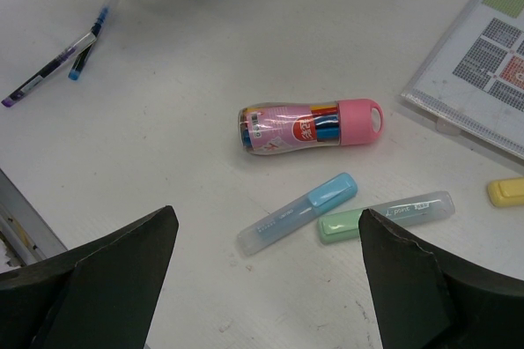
The distance from the gripper fingertips to the blue highlighter at (297, 213) is what? I need it in m. Answer: Something like 0.163 m.
sideways offset the pink-capped pen tube at (308, 127) vs gripper
I need it in m. Answer: Around 0.029 m right.
What's the forward offset of the pink-capped pen tube at (308, 127) from the fingertips along the tool axis? I need it in m. Answer: 0.153 m from the fingertips.
